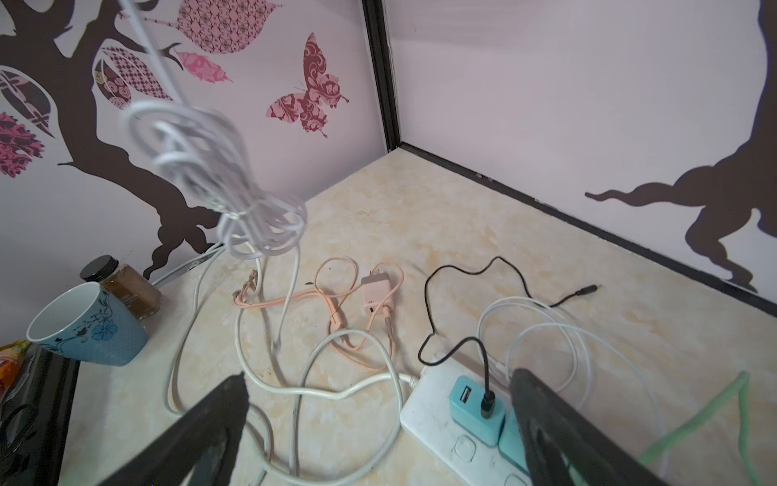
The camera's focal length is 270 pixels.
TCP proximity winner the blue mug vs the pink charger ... the pink charger
